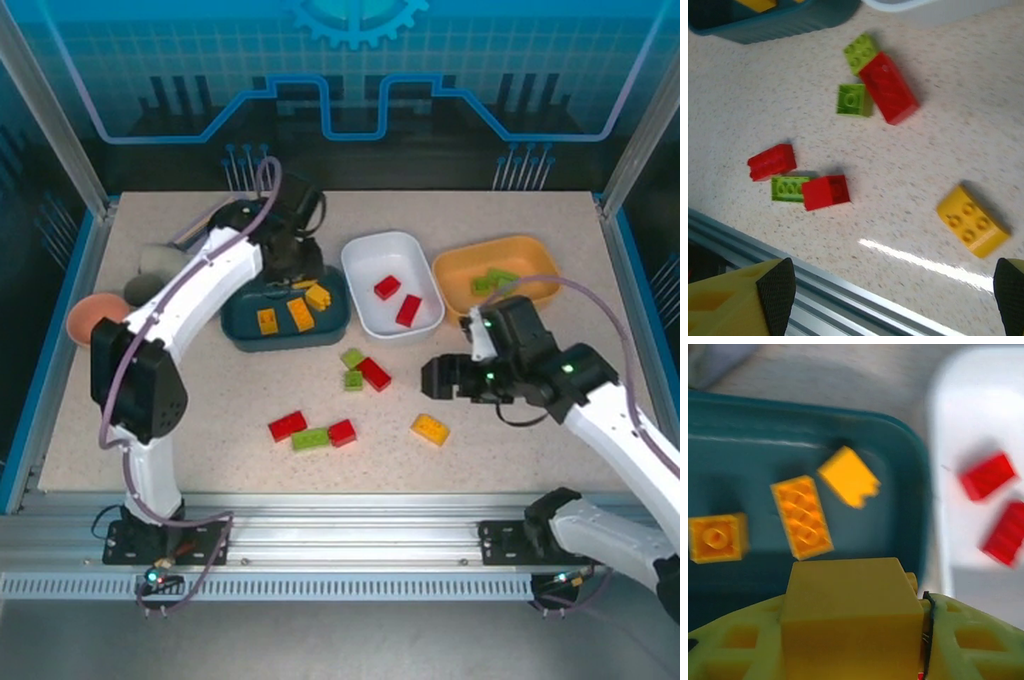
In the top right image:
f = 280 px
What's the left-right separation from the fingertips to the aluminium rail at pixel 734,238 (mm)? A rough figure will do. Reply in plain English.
235 millimeters left to line up with the aluminium rail at pixel 734,238.
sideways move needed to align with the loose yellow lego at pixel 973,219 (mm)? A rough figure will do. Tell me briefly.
Looks like 67 millimeters right.
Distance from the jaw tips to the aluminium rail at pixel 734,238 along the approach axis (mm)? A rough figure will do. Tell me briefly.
About 250 millimeters along the axis.
